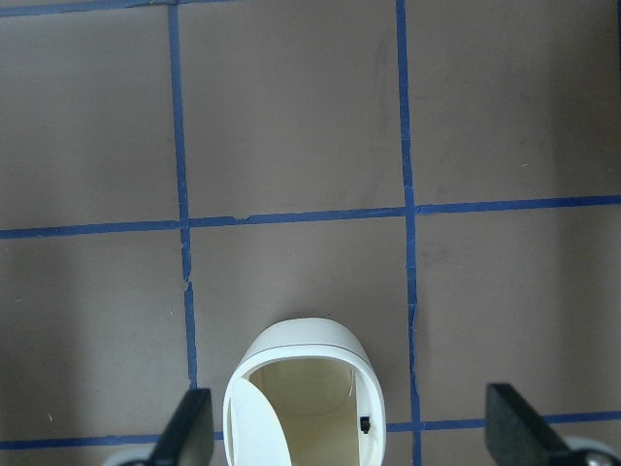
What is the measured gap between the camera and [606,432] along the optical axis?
0.495m

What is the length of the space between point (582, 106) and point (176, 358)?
1.688 ft

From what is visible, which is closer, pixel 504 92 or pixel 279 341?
pixel 279 341

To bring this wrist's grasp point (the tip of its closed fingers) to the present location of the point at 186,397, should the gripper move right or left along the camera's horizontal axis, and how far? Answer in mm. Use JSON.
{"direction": "left", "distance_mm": 51}

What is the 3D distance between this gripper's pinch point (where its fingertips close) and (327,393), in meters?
0.344

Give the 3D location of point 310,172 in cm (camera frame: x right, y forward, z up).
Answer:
(-0.6, 47.9, 6.2)

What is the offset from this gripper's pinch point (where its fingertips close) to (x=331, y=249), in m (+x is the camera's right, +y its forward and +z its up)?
(0.005, 0.325, 0.038)

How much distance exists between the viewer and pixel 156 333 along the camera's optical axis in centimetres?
49.1

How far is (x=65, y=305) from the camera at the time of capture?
1.605ft

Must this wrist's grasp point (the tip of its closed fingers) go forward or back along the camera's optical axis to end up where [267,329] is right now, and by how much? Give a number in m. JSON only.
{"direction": "forward", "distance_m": 0.317}

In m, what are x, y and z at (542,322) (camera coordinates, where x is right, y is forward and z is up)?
(0.247, 0.488, -0.101)

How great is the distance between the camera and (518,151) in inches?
18.76

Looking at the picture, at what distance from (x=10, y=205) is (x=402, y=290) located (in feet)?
1.421

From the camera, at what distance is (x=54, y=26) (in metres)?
0.469

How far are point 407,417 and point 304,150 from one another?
314 mm

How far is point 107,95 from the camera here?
47.3 cm

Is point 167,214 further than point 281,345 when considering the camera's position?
Yes

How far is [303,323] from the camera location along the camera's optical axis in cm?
46.0

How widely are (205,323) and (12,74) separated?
0.335m

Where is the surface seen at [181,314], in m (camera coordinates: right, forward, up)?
(-0.147, 0.489, -0.092)

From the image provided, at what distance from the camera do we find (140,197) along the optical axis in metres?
0.480

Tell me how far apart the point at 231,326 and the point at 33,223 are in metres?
0.241

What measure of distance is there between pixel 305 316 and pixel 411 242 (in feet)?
0.462

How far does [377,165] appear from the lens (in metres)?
0.478

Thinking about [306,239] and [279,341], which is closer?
[279,341]
